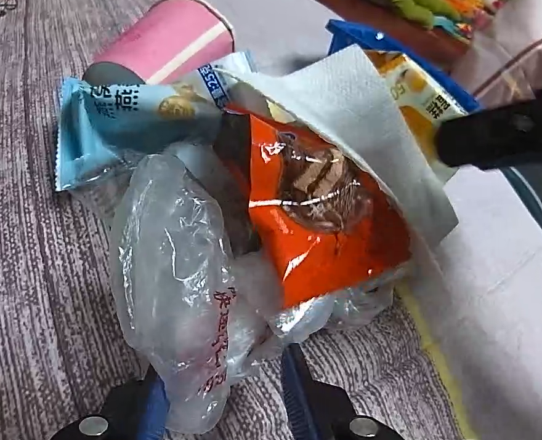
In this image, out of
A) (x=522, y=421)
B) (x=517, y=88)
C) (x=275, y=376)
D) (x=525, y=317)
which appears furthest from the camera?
(x=517, y=88)

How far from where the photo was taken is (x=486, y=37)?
0.556 metres

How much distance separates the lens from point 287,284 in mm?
106

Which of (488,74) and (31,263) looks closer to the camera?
(31,263)

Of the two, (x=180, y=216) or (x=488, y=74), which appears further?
(x=488, y=74)

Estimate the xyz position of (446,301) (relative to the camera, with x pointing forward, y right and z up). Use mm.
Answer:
(210, 109, -47)

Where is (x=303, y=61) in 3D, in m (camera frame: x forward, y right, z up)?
(0.343, 0.034, 0.154)

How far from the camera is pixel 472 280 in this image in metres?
0.232

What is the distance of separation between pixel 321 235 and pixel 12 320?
125mm

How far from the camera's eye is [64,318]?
0.438 ft

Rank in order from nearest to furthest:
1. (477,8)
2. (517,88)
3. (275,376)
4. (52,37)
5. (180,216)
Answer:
1. (180,216)
2. (275,376)
3. (52,37)
4. (517,88)
5. (477,8)

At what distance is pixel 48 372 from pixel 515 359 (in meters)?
0.268

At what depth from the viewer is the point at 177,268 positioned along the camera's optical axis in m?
0.090

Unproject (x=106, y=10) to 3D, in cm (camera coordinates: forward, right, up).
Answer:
(31.8, -15.7, 22.1)

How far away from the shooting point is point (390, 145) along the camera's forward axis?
20.4 centimetres

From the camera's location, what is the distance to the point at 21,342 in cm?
12.0

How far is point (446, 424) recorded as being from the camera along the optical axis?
6.27 inches

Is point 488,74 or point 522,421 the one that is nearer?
point 522,421

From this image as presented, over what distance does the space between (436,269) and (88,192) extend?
203 millimetres

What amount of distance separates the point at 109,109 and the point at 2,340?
0.107m

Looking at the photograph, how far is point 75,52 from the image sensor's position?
253 mm

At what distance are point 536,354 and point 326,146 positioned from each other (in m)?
0.228

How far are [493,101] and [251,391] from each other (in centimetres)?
62.0
